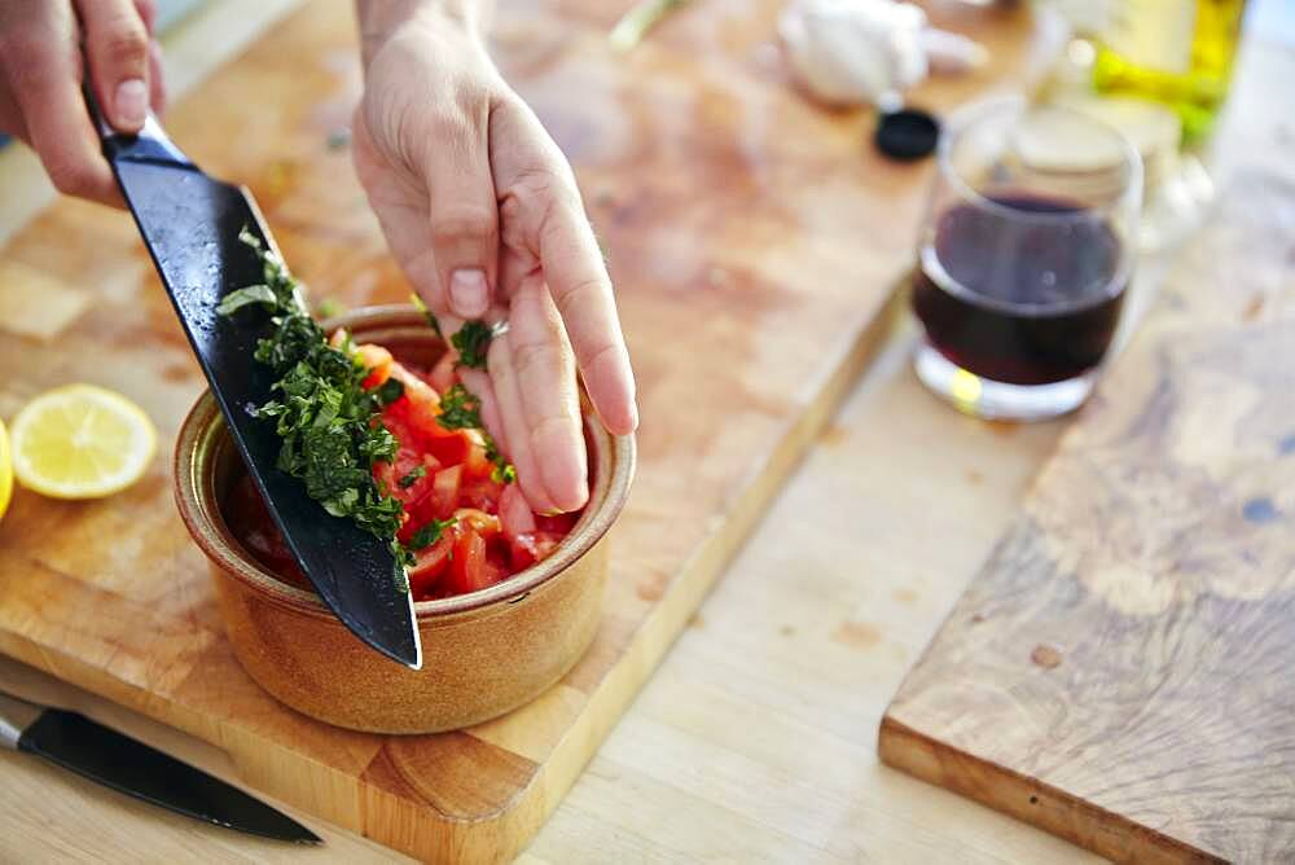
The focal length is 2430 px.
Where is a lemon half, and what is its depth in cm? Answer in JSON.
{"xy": [80, 443], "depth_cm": 82.9}
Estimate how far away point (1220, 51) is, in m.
1.025
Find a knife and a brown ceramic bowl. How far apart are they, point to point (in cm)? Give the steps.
Knife: at (241, 385), depth ≈ 74.5 cm
Brown ceramic bowl: at (451, 629), depth ≈ 71.5 cm
Difference across the image ≈ 9.9 cm
Depth difference = 74.5 - 71.5 = 3.0 cm
Straight-line distance = sqrt(difference across the image^2 + depth difference^2) = sqrt(9.9^2 + 3.0^2) = 10.3 cm
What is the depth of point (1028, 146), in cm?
95.2
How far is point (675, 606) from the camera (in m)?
0.811
